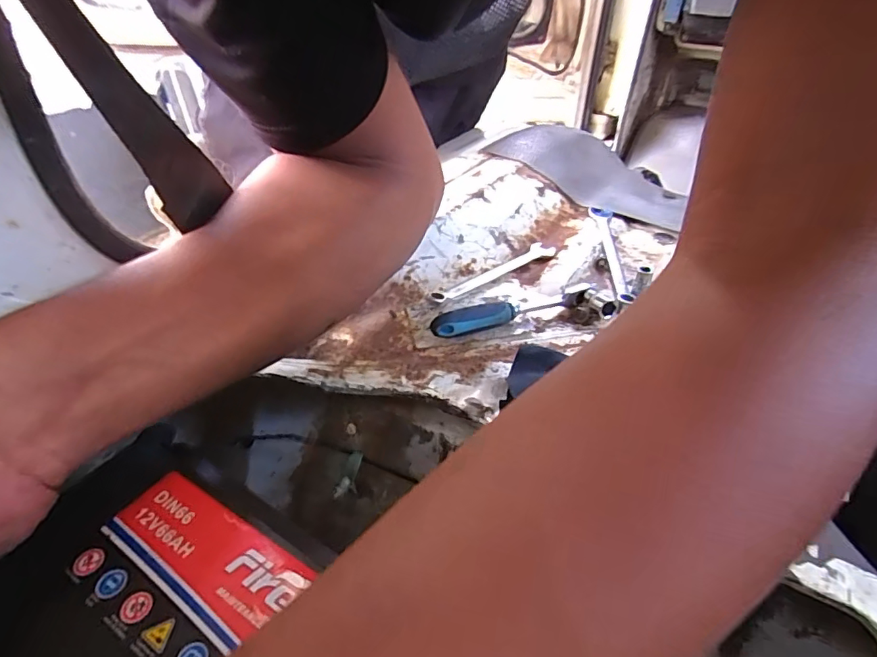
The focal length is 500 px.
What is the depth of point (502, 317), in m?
0.360
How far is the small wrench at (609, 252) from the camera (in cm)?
45.3
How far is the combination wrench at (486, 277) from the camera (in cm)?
42.4
